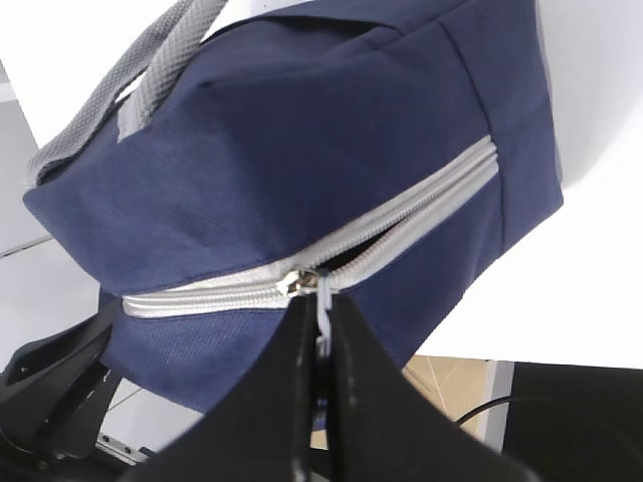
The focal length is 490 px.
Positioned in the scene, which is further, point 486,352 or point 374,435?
point 486,352

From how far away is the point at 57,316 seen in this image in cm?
112.7

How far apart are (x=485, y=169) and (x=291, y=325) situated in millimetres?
117

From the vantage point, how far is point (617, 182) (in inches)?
10.88

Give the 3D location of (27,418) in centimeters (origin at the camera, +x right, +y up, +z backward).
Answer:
(-14.1, -9.3, -23.6)

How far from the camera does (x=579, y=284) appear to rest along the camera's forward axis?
310 mm

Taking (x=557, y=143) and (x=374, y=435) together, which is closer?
(x=374, y=435)

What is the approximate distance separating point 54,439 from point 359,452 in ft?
0.794

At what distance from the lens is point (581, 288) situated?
311 mm

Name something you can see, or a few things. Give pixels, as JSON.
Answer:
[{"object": "grey zipper", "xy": [402, 217]}]

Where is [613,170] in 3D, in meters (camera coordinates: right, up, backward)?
(0.160, 0.029, -0.276)

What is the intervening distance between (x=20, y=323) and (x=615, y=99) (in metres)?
1.186

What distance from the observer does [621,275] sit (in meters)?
0.293

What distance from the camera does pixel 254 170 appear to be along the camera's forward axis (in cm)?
12.7

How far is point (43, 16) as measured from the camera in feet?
1.920

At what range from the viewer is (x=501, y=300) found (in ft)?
1.137

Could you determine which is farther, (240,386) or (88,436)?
(88,436)

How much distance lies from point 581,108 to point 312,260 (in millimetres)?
216
